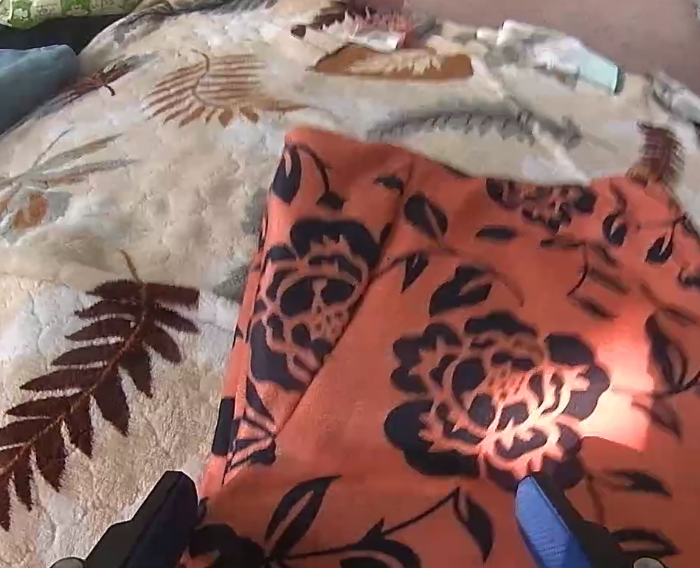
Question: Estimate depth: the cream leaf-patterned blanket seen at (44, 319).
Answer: I'd estimate 0.189 metres.

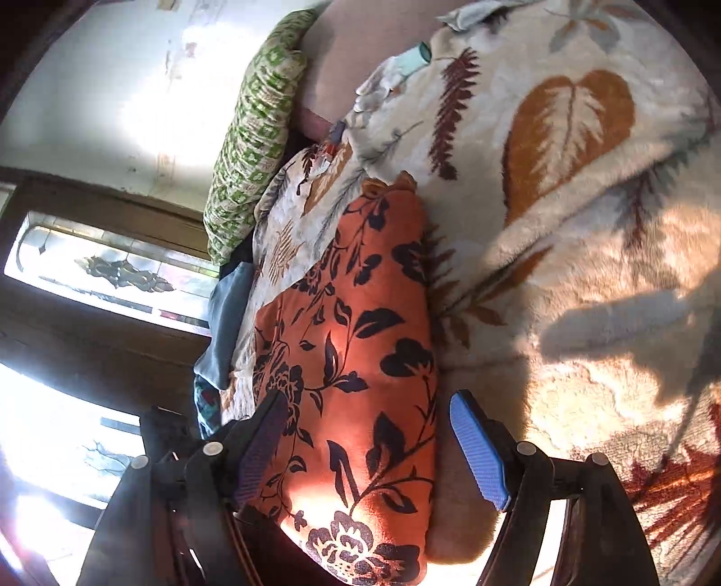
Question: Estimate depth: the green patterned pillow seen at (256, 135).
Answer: I'd estimate 0.467 metres.

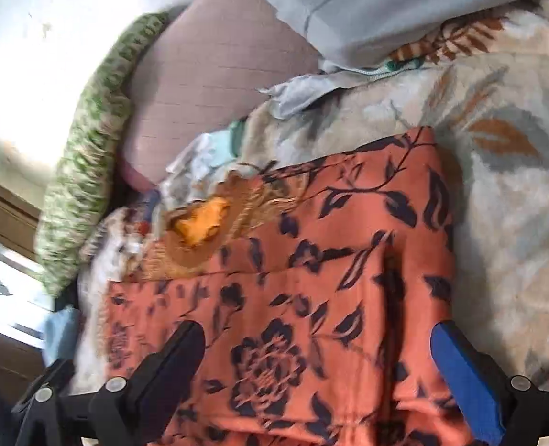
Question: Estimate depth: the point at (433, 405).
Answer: I'd estimate 0.107 metres.

